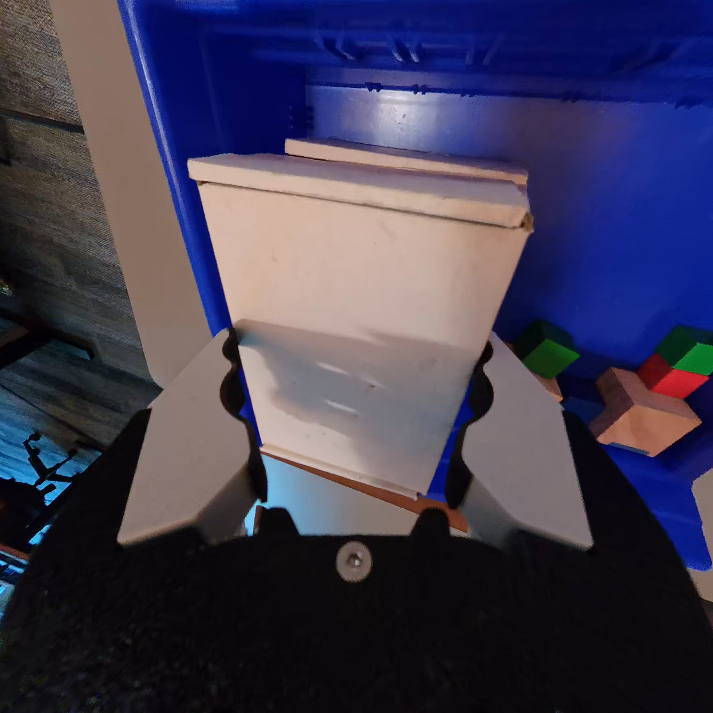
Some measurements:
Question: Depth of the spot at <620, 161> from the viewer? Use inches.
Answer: 5.8 in

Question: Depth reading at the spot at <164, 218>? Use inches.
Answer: 9.1 in

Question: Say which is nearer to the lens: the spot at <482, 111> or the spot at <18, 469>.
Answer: the spot at <482, 111>

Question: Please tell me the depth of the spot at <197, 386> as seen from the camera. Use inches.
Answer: 3.7 in

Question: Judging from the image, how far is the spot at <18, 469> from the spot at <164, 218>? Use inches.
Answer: 194.1 in

